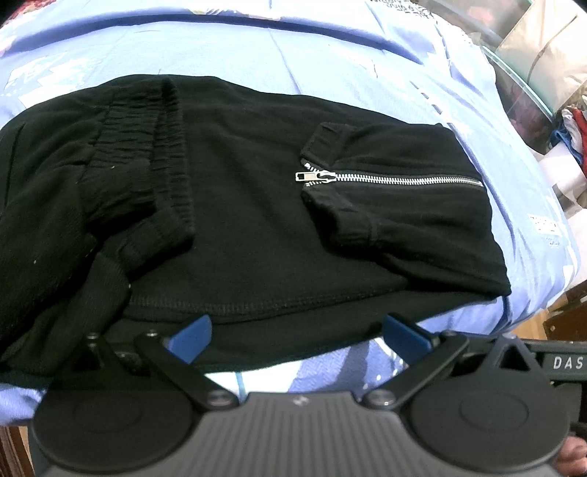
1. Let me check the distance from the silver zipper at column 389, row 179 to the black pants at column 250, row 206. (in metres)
0.104 m
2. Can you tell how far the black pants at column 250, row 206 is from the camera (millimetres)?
165 mm
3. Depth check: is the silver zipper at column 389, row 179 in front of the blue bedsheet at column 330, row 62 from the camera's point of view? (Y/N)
Y
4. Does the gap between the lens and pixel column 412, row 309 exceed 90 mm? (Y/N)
Y
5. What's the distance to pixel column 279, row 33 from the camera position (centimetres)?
36.1 cm
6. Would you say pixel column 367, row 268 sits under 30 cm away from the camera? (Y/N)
Y
